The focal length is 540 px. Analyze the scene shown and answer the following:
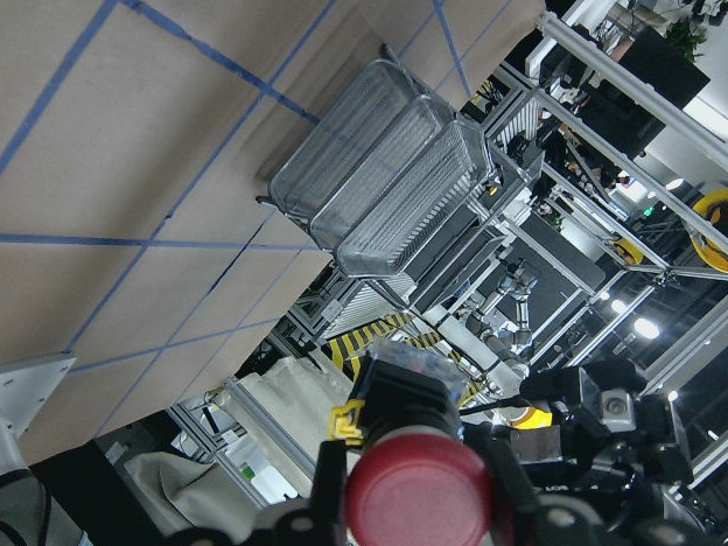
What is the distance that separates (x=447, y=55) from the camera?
962 millimetres

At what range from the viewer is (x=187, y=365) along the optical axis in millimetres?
1121

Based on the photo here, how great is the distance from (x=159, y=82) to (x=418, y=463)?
466 mm

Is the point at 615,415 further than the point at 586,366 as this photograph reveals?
No

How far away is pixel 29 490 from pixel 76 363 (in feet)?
0.658

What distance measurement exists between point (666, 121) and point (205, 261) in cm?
95.0

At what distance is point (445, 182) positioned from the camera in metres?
0.878

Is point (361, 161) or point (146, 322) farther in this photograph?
point (146, 322)

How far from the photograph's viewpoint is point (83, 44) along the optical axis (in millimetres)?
409

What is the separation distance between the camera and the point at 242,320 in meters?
1.177

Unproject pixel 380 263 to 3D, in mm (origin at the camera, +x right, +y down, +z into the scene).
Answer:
(29, -17, 933)

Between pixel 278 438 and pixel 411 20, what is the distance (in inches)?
47.86

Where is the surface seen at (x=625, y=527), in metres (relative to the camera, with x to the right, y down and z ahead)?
(0.151, 0.147, 0.308)

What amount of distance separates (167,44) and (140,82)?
4.0 cm

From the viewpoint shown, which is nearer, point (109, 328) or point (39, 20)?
point (39, 20)

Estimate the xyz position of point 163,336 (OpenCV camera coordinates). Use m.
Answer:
(-0.339, 0.108, 0.920)

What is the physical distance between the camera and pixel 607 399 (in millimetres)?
285

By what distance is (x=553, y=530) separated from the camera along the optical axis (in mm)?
107

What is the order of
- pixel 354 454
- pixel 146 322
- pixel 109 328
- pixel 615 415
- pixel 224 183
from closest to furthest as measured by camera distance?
pixel 354 454
pixel 615 415
pixel 224 183
pixel 109 328
pixel 146 322

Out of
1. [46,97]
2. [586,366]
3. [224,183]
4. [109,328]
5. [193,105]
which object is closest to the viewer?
[586,366]

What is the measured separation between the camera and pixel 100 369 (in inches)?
32.67

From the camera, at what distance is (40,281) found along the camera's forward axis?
1.870ft

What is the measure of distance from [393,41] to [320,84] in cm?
14.8
